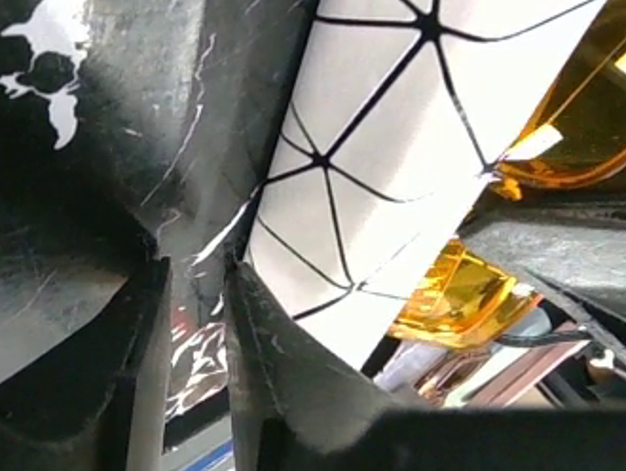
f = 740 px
> Depth estimate for the surface at column 490, row 42, please.
In this image, the depth of the surface at column 490, row 42 is roughly 3.7 inches.
> Depth estimate for the surface at column 249, row 346, please.
In this image, the depth of the surface at column 249, row 346 is roughly 3.9 inches.
> Depth estimate for the surface at column 114, row 361, please.
In this image, the depth of the surface at column 114, row 361 is roughly 3.5 inches.
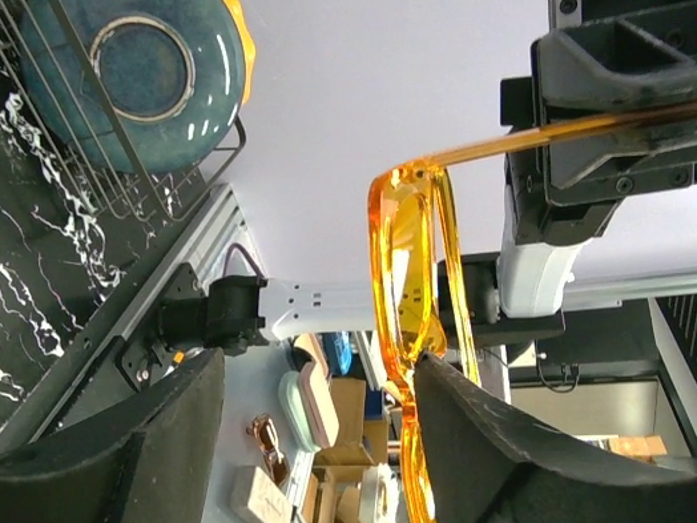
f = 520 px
> Depth estimate for the surface at column 355, row 517, please.
In this image, the depth of the surface at column 355, row 517 is roughly 112.0 inches.
> Depth estimate for the surface at column 185, row 324, please.
In this image, the depth of the surface at column 185, row 324 is roughly 24.2 inches.
> Depth estimate for the surface at column 217, row 258, please.
In this image, the depth of the surface at column 217, row 258 is roughly 31.8 inches.
